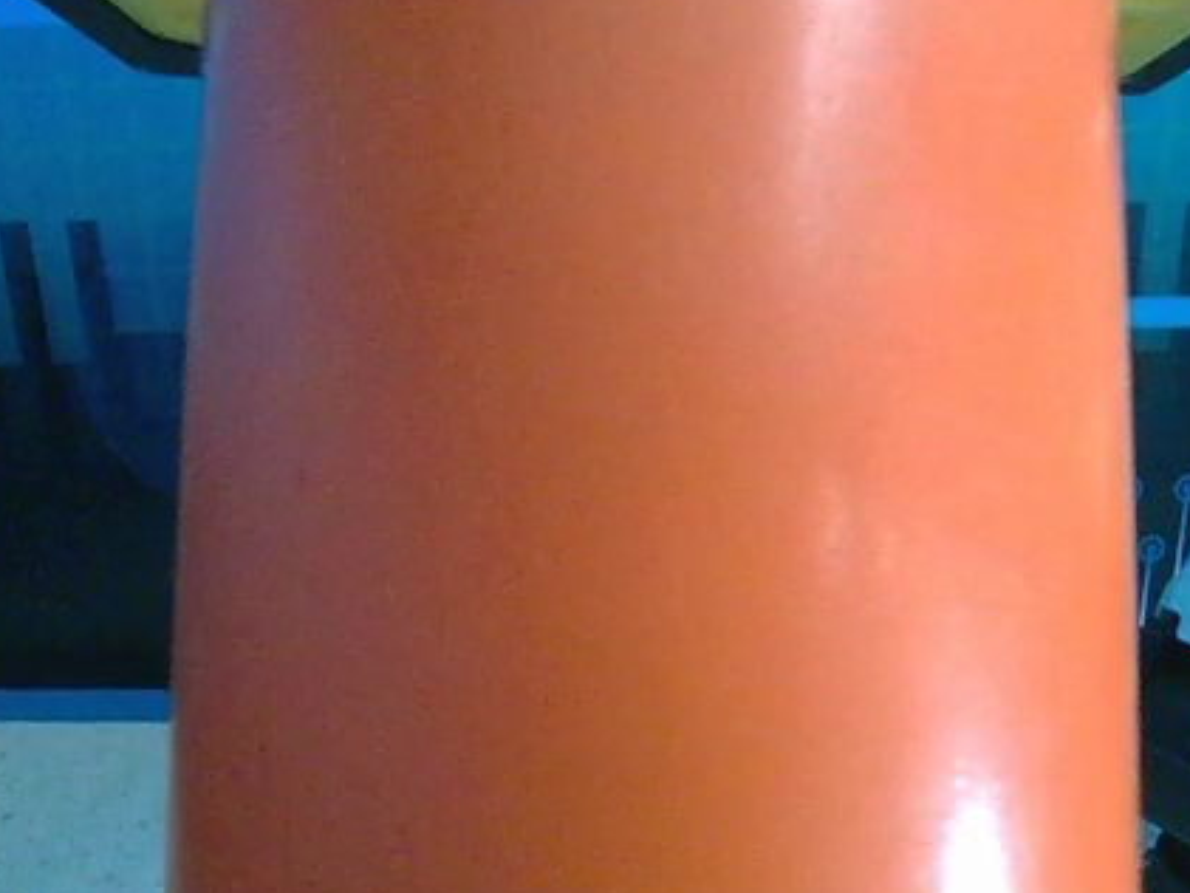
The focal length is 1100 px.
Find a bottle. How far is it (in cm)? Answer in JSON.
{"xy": [654, 600], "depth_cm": 4.9}
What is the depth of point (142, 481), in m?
0.70
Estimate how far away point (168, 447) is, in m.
0.69
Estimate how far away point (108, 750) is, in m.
0.65
